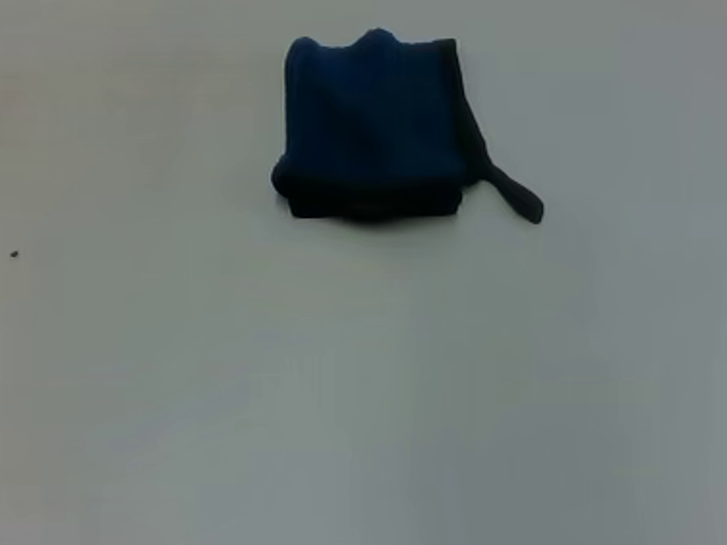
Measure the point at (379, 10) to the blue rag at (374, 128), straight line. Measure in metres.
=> 0.105
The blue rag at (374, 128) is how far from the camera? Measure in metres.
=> 0.599
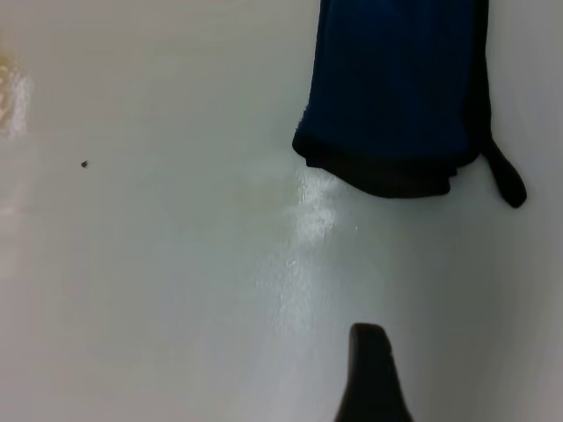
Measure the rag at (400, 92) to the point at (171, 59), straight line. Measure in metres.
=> 0.139
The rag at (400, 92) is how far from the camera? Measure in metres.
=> 0.303
